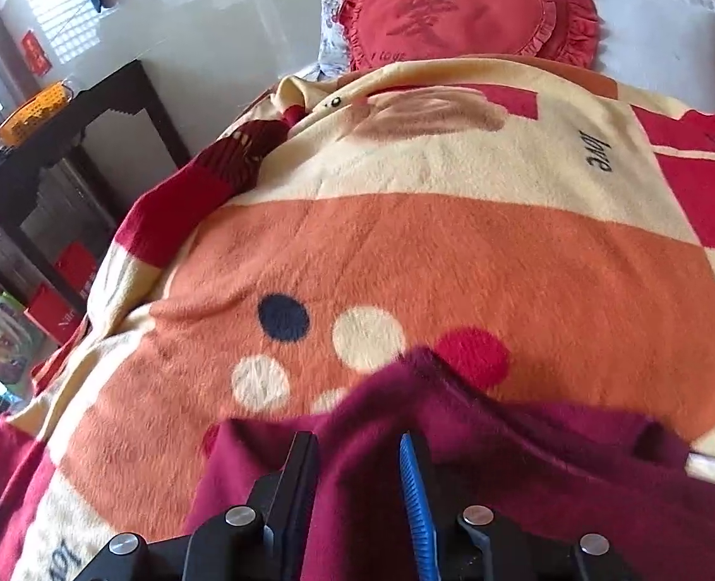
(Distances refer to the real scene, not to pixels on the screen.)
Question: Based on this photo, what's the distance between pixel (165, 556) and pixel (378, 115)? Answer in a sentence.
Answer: Going straight from pixel (165, 556) to pixel (378, 115) covers 29.8cm.

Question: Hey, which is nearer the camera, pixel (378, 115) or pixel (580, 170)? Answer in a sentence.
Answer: When pixel (378, 115) and pixel (580, 170) are compared by distance to the camera, the closer is pixel (580, 170).

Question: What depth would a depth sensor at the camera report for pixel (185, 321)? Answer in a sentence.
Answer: From the lens, pixel (185, 321) is about 23.5cm away.

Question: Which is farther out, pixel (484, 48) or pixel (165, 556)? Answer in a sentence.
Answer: Ranking pixel (484, 48) and pixel (165, 556) by depth, the farther comes out as pixel (484, 48).

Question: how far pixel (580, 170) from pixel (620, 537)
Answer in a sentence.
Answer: From pixel (580, 170) to pixel (620, 537) it is 18.8cm.

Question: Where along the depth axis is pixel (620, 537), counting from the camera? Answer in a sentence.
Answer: The camera is separated from pixel (620, 537) by 8.2cm.

